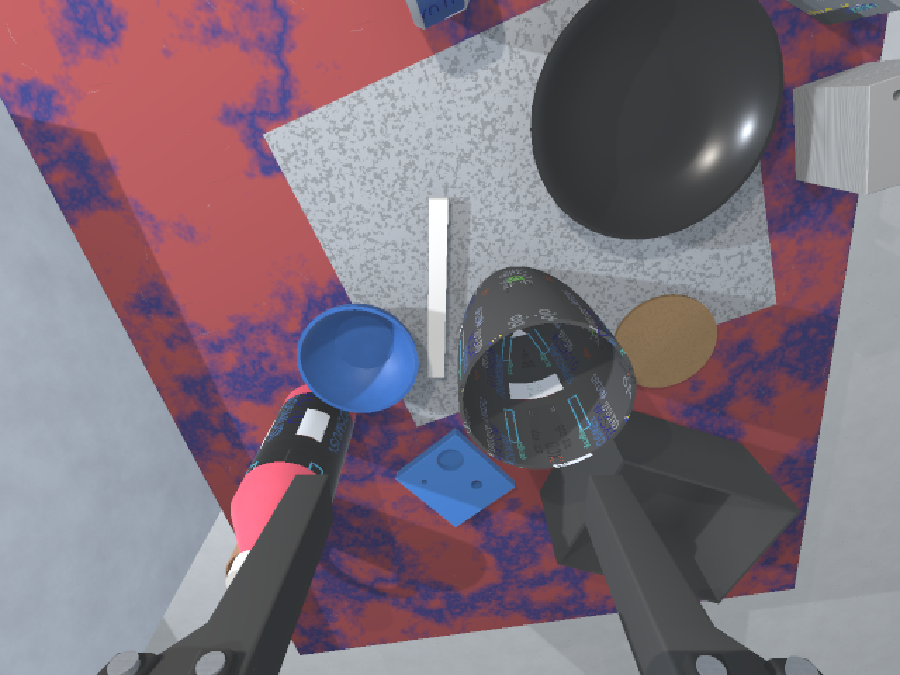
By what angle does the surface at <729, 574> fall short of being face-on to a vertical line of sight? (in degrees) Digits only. 89
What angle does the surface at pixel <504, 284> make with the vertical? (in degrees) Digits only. 5
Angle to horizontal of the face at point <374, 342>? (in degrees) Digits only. 0
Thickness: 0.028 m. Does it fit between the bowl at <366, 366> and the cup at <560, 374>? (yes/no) yes
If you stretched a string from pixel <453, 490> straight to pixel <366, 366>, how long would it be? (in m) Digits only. 0.157
